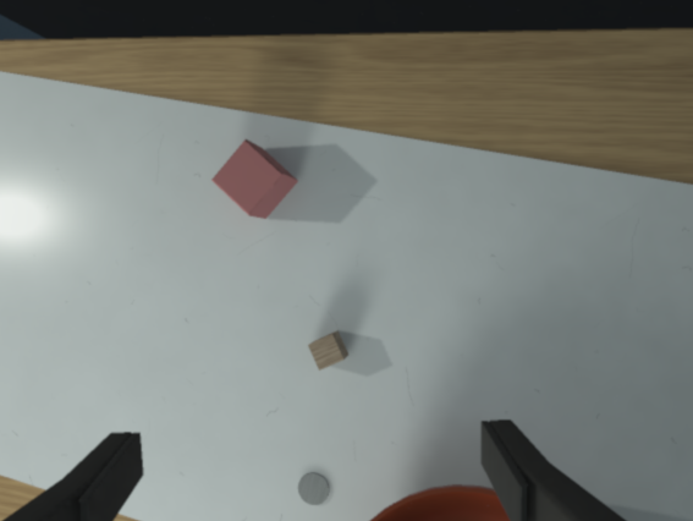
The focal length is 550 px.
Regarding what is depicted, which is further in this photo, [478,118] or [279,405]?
[279,405]

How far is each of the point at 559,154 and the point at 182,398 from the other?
13.12 inches

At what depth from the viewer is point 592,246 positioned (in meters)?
0.377

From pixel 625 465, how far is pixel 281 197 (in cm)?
30.1

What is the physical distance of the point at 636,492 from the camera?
0.374 meters

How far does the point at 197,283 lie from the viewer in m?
0.431

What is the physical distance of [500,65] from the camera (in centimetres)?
38.8

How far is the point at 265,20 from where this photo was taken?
1.073 meters

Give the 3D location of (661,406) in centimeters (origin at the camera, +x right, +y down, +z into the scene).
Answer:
(20.9, 9.7, 37.1)

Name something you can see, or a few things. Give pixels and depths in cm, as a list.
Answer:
- cube (328, 350): 39.2 cm
- coin (313, 488): 41.4 cm

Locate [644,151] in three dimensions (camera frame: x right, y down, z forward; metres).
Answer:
(0.200, -0.074, 0.372)

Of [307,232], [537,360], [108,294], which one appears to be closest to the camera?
[537,360]

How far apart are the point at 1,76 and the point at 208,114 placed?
0.627ft

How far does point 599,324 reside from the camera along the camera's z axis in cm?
37.7

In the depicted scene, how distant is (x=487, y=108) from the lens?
1.281 ft

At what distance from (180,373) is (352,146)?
8.70 inches

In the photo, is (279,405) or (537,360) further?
(279,405)

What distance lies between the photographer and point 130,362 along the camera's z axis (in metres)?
0.443
